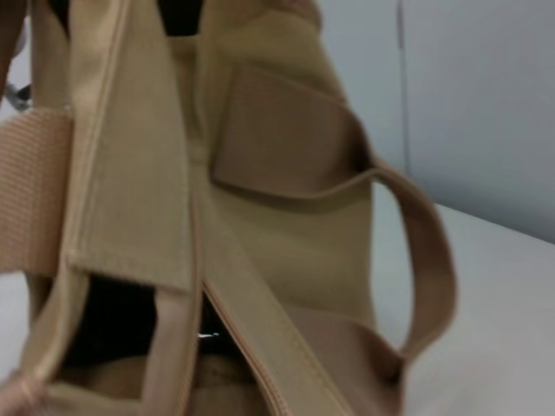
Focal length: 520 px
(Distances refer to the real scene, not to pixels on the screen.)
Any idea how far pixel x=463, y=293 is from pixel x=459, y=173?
18.1 cm

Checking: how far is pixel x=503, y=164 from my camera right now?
57.6 cm

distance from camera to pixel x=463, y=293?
50.3 cm

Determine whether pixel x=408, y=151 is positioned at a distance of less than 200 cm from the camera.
Yes

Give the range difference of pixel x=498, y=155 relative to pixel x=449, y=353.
12.8 cm

